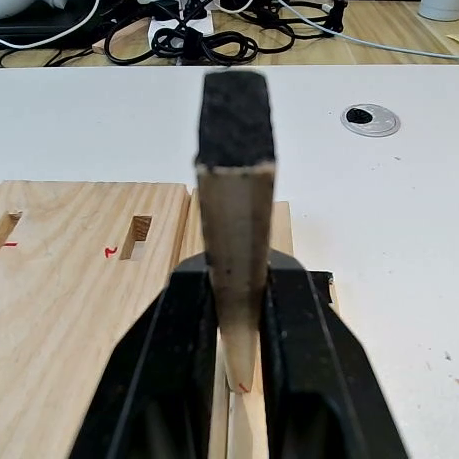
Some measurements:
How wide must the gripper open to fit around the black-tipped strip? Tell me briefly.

About 0.5 in.

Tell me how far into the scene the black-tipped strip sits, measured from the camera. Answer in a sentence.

The black-tipped strip sits about 2.2 in away.

